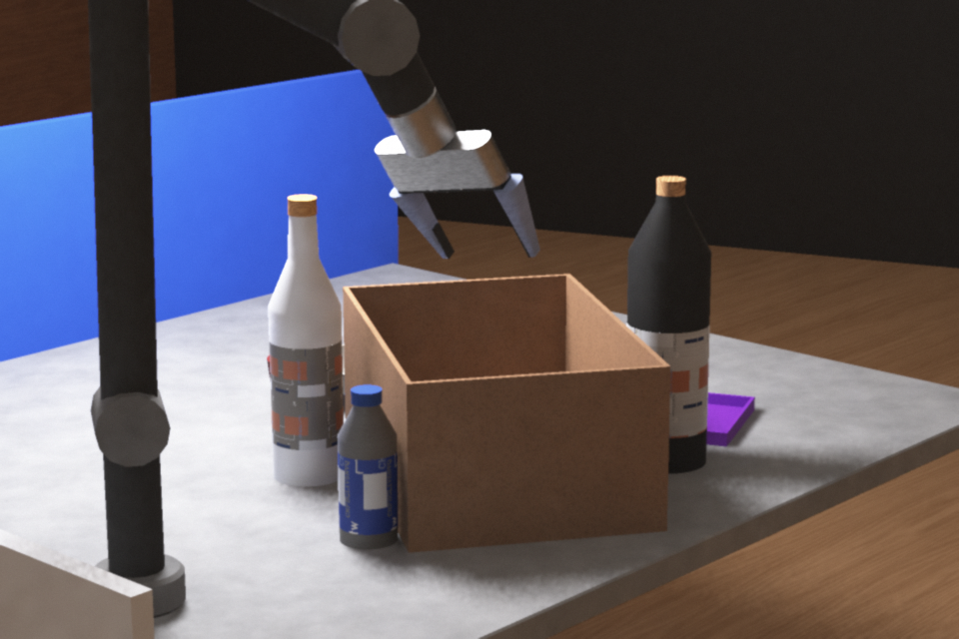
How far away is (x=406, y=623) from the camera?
6.363 feet

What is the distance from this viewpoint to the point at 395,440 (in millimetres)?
2106

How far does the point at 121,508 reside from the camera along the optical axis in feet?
6.353

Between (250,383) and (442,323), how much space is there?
0.317 metres

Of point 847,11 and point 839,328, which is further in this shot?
point 847,11

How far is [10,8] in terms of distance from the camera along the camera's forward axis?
225.21 inches

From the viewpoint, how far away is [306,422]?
2.271m

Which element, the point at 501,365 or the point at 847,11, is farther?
the point at 847,11

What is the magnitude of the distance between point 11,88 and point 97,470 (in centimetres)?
360.2

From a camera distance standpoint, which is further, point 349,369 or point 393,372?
point 349,369

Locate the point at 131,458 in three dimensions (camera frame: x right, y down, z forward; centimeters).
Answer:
(-30.5, 12.2, 191.2)

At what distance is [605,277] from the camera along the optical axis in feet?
18.452

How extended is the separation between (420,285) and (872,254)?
353.5 centimetres

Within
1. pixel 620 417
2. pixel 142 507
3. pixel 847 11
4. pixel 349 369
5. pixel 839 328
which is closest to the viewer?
pixel 142 507

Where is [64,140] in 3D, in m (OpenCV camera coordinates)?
(-0.523, -0.226, 2.755)

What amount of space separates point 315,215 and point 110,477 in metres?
0.428

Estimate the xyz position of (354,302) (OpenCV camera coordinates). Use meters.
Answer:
(-0.135, -0.019, 2.355)

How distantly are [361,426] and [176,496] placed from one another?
27.5 centimetres

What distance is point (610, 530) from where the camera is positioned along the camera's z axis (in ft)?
7.041

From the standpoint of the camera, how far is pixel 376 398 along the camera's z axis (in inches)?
82.37

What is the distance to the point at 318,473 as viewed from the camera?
7.507ft

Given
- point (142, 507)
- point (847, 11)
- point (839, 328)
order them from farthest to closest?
point (847, 11) > point (839, 328) > point (142, 507)

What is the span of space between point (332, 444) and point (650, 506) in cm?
35.6
